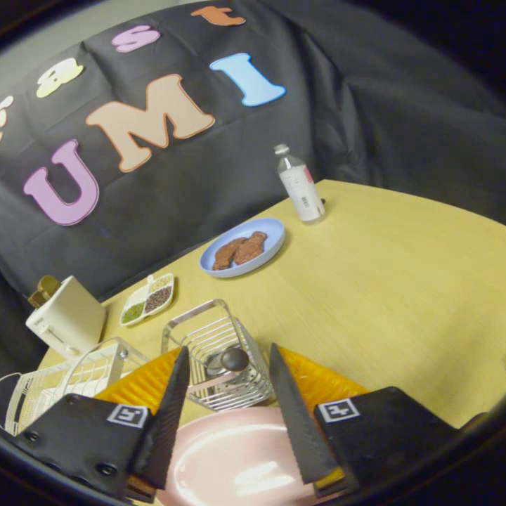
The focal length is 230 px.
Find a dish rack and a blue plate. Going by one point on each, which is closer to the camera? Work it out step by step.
Dish rack: at (206, 329), depth ≈ 32.0 cm
Blue plate: at (269, 225), depth ≈ 48.9 cm
Depths: 32.0 < 48.9
Answer: dish rack
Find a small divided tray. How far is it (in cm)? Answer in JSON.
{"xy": [147, 296], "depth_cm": 49.9}
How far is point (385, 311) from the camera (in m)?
0.203
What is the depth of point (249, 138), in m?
0.619
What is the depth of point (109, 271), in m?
0.770
